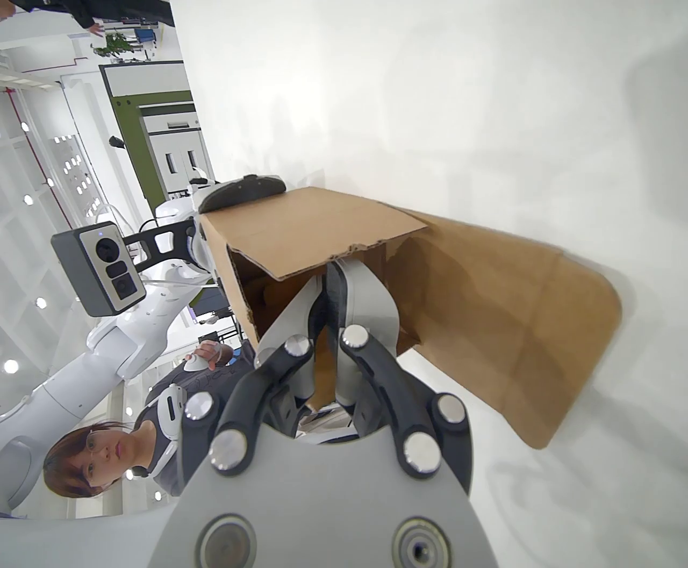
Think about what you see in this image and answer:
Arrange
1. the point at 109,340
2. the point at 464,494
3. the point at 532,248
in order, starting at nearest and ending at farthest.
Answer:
the point at 464,494
the point at 532,248
the point at 109,340

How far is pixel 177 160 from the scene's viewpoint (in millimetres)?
1493

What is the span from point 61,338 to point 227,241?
22.567ft

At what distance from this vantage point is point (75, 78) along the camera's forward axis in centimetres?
449.6

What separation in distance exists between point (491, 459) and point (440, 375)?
0.047 metres

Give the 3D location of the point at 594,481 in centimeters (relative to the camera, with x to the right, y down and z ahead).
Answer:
(8.9, 7.2, 7.5)

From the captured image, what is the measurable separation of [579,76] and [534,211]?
0.032 metres

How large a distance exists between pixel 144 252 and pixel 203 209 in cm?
14.1

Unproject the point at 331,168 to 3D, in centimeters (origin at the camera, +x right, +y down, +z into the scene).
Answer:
(-0.2, -6.3, 15.6)

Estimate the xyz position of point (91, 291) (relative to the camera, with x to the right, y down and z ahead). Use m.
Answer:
(-0.176, 0.015, 0.178)

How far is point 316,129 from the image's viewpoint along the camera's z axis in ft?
0.512

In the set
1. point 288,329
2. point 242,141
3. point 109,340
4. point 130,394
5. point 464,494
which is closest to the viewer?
point 464,494

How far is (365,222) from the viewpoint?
0.115 m

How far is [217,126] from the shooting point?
15.12 inches

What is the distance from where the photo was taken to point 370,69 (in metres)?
0.103

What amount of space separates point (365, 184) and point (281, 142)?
4.39 inches

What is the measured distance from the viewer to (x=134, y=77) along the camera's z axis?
4.057ft

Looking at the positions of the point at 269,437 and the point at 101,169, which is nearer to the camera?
the point at 269,437

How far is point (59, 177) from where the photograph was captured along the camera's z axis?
505.8cm

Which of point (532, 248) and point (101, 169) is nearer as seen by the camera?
point (532, 248)

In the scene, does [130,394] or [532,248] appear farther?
[130,394]

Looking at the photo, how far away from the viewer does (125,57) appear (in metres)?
4.398

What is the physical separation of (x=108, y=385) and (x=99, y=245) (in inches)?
16.51
